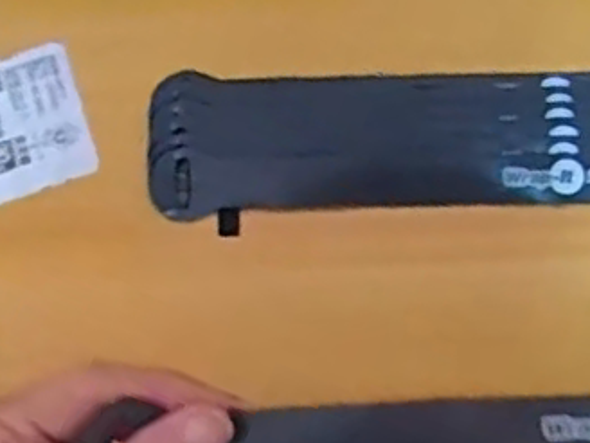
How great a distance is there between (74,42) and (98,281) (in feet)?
0.345

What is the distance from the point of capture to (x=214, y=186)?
0.411 metres

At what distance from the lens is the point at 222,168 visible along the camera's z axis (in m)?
0.412

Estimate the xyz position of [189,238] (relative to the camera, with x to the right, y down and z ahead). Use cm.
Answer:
(-4.0, 0.7, 40.9)

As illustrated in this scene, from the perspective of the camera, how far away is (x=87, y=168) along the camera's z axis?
0.421 m

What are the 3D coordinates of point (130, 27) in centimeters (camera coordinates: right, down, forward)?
(-6.8, -8.1, 45.0)

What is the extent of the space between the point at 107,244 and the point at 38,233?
0.027m

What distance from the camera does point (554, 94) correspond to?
40.4 centimetres

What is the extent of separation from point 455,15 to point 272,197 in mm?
112

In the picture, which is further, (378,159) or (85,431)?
(378,159)

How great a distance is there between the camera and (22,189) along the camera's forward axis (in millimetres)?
420

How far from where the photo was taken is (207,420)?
0.302 metres

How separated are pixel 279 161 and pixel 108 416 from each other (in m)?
0.135

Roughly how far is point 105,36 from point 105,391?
0.183 metres

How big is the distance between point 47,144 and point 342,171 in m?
0.117

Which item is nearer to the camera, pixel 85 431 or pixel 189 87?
pixel 85 431

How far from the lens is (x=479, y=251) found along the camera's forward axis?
390 mm

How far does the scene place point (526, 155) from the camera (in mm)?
397

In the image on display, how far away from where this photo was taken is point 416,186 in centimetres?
40.6

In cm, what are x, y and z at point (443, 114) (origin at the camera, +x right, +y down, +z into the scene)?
(5.8, -4.2, 40.9)
